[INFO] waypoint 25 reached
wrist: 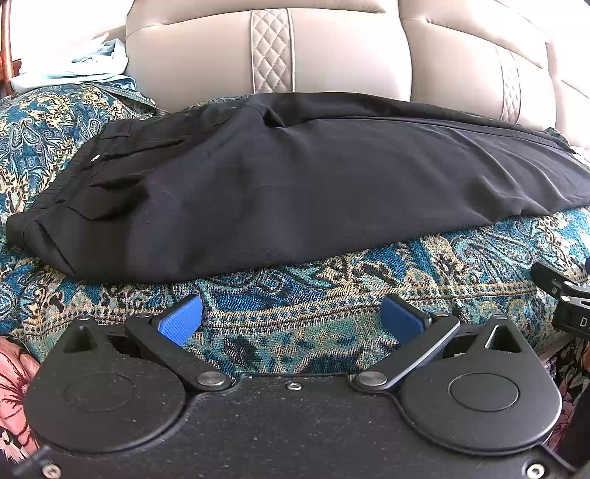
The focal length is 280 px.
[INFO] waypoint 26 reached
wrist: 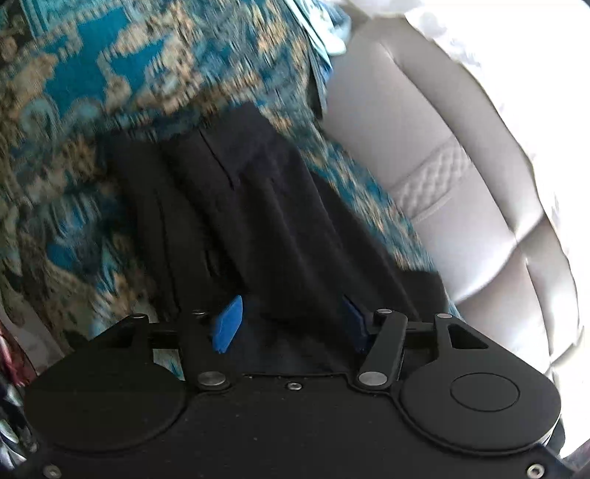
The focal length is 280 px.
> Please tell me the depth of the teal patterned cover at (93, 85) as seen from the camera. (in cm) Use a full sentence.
From the viewpoint of this photo, the teal patterned cover at (93, 85) is 12.2 cm away.
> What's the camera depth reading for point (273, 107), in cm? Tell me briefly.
Point (273, 107) has a depth from the camera of 38.9 cm.
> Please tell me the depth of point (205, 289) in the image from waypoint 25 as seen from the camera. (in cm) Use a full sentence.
The distance from the camera to point (205, 289) in the image from waypoint 25 comes out to 15.9 cm.
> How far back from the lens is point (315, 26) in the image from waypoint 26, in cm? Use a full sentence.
From where the picture was taken, point (315, 26) in the image from waypoint 26 is about 42.1 cm away.
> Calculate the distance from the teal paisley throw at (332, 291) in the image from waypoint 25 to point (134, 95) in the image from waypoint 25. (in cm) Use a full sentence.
From the teal paisley throw at (332, 291) in the image from waypoint 25 to point (134, 95) in the image from waypoint 25 it is 56.1 cm.
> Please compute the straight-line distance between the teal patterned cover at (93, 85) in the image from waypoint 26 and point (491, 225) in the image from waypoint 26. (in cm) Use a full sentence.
A string stretched from the teal patterned cover at (93, 85) in the image from waypoint 26 to point (491, 225) in the image from waypoint 26 would measure 75.8 cm.
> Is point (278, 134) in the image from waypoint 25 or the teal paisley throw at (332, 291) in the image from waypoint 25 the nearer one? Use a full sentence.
Between point (278, 134) in the image from waypoint 25 and the teal paisley throw at (332, 291) in the image from waypoint 25, the one closer to the camera is the teal paisley throw at (332, 291) in the image from waypoint 25.
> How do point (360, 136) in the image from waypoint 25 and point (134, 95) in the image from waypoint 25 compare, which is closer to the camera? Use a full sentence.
Checking point (360, 136) in the image from waypoint 25 against point (134, 95) in the image from waypoint 25, the one with less depth is point (360, 136) in the image from waypoint 25.
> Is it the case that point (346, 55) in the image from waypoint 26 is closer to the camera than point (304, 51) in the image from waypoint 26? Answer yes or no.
no
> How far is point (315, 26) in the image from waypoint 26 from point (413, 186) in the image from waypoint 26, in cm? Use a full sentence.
The real-world distance between point (315, 26) in the image from waypoint 26 and point (413, 186) in the image from waypoint 26 is approximately 38.6 cm.
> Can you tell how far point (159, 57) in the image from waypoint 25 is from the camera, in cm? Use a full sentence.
Measured from the camera, point (159, 57) in the image from waypoint 25 is 47.4 cm away.
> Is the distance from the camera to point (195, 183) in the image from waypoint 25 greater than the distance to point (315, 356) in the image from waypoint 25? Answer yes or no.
yes
